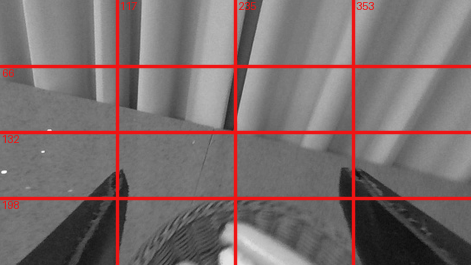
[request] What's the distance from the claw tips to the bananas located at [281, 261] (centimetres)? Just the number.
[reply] 27.9
